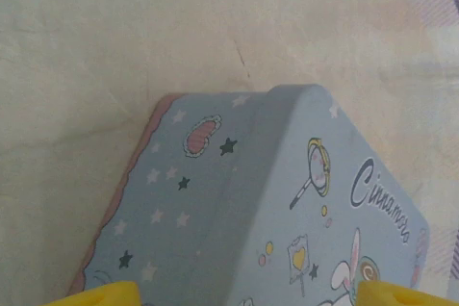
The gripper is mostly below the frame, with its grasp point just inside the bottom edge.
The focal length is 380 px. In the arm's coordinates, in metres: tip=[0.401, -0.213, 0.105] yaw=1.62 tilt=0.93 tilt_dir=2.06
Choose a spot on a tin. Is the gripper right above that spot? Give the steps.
Tin: at (269, 215)
Where the gripper would land: (201, 283)
Offset right in the image ~ 0.018 m
Offset up in the image ~ 0.016 m
Image right, in the arm's axes = (cos(yaw), sin(yaw)) = (cos(1.62), sin(1.62)) = (-0.049, 0.999)
Image up, in the arm's axes = (-sin(yaw), cos(yaw)) = (-0.999, -0.049)
Move = offset right * image right + offset up * image up = 0.018 * (-0.049, 0.999) + 0.016 * (-0.999, -0.049) = (-0.017, 0.017) m
Goal = tip + move = (0.401, -0.213) + (-0.017, 0.017) = (0.384, -0.196) m
Length of the move = sqrt((-0.017)**2 + 0.017**2) = 0.024 m
Lined up (within 0.02 m)? 0.024 >= 0.02, so no
